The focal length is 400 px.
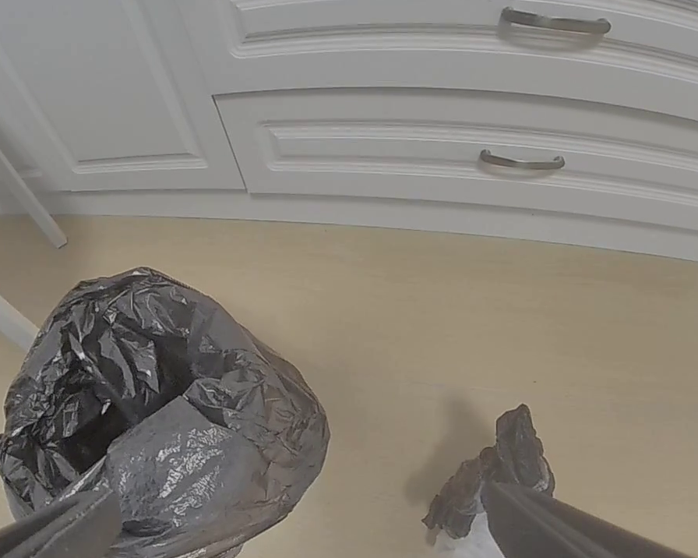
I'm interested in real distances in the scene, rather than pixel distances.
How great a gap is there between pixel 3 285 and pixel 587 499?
1086 mm

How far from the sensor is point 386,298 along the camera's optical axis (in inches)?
23.26

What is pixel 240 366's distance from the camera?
10.78 inches

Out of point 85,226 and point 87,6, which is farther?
point 85,226

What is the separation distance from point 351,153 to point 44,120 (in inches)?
20.79

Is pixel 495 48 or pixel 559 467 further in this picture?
pixel 559 467

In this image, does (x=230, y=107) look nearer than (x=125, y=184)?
Yes

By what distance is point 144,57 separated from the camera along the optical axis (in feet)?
1.463

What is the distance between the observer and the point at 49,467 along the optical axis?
249 millimetres

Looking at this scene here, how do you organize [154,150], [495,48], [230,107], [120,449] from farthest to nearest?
[154,150], [230,107], [495,48], [120,449]

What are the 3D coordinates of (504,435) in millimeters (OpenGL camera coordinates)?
(131, -127, -314)

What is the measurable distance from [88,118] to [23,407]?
48.0 centimetres

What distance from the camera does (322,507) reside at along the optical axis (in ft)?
1.393

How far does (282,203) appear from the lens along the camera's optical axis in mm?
654

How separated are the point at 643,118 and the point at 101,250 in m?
0.892

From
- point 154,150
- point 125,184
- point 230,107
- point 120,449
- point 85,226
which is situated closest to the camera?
point 120,449

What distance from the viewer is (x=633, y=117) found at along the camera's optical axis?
409mm

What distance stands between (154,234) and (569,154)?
2.276 ft

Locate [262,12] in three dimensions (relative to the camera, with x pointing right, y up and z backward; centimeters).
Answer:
(-8.6, 28.8, -38.3)

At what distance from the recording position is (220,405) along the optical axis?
249 mm

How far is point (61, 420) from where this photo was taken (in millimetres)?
291

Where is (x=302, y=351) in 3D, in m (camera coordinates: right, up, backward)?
(-0.063, -0.099, -0.549)

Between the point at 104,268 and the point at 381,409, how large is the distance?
569mm
